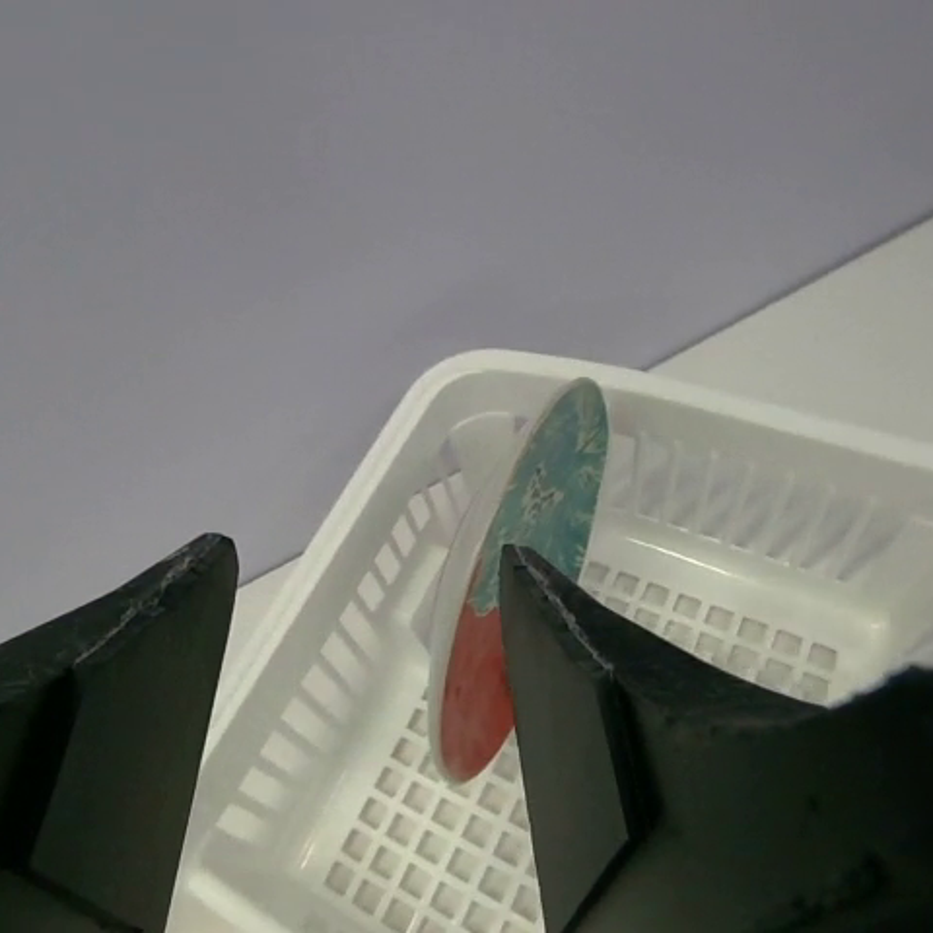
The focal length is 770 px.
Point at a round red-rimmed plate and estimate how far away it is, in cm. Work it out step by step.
Location: (537, 504)
Opposite edges: (432, 749), (592, 384)
Apparent size = √((592 − 432)² + (749 − 384)²) = 399 px
True size ≈ 19.2 cm
Depth = focal length × true size / apparent size = 770 × 19.2 / 399 = 37.1 cm
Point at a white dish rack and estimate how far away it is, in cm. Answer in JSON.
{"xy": [813, 554], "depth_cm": 44.2}
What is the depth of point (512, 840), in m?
0.423
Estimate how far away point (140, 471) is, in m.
0.448
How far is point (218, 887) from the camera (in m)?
0.360
